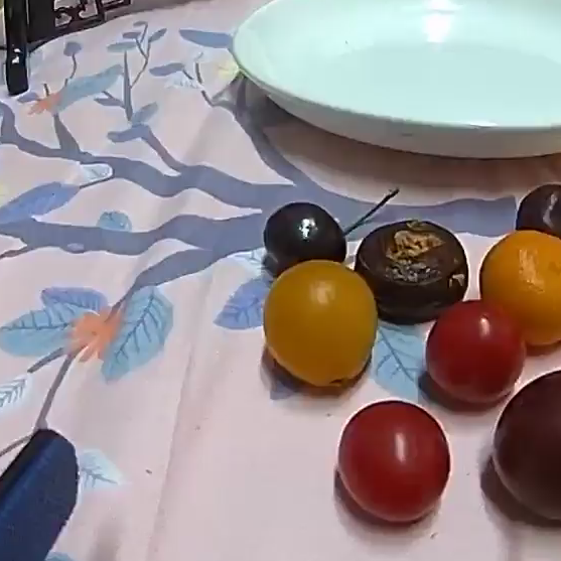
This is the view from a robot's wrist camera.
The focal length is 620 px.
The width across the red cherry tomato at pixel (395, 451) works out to 2.9 cm.
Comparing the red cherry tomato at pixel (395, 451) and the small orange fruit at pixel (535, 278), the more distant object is the small orange fruit.
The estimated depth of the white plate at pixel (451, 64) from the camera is 36.6 cm.
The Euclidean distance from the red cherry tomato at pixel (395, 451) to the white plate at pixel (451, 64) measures 28.1 cm.
